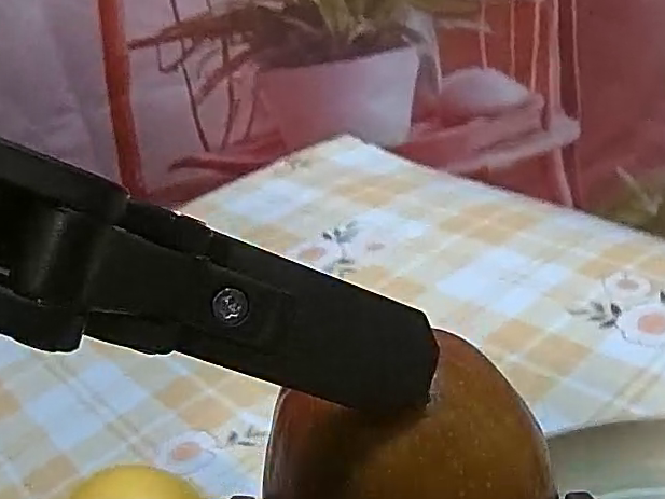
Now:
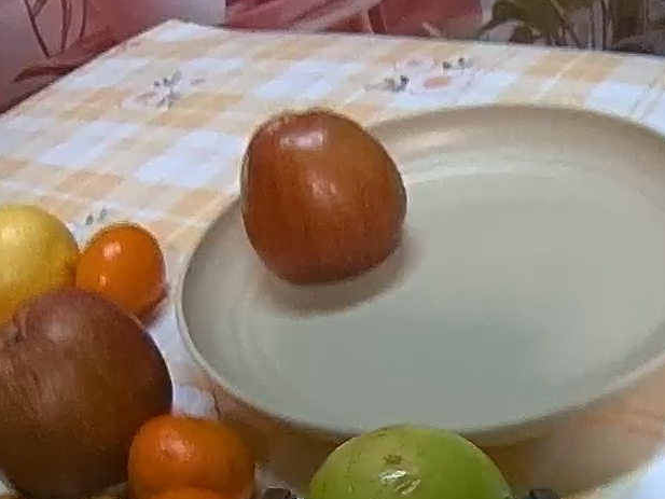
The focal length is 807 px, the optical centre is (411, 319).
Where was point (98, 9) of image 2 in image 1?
[269, 108]
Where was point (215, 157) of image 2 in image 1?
hidden
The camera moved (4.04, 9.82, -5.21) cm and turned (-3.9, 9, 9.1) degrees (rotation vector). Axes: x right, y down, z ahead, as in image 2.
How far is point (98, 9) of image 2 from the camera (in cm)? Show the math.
Match in image 1: (269, 108)
Lens distortion: too large to triangulate
Estimated depth: about 68.8 cm
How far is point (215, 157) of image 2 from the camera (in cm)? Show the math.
Match in image 1: hidden, so can't triangulate
Estimated depth: about 42.2 cm
